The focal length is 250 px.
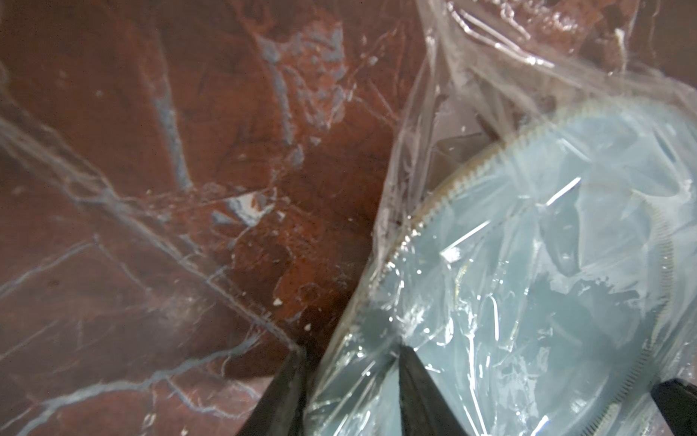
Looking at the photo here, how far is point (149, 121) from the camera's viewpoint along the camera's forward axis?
2.61 inches

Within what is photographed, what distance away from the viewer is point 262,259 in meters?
0.084

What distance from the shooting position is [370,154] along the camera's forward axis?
0.084 m

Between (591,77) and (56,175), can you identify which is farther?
(591,77)

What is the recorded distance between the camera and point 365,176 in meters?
0.085

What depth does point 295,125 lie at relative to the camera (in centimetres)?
7.6

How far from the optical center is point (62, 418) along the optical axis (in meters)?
0.081

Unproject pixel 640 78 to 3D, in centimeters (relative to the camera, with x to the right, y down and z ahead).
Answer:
(12.3, -5.5, 10.4)

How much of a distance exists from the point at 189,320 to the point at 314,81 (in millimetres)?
81

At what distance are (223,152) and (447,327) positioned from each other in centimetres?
10.4

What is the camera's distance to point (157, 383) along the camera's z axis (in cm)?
8.6

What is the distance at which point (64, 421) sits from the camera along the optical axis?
0.081 metres

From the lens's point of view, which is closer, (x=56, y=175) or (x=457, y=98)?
(x=56, y=175)

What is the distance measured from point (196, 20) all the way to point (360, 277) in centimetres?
8.6

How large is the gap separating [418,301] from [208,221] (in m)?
0.077

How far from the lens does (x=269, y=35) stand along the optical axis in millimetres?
68

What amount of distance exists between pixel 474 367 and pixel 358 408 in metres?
0.060

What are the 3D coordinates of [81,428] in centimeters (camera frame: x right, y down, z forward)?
(-8.7, 6.4, 8.3)

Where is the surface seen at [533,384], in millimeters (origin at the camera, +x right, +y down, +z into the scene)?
(102, 85, 137)

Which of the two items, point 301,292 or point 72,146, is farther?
point 301,292

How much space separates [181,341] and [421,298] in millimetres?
85
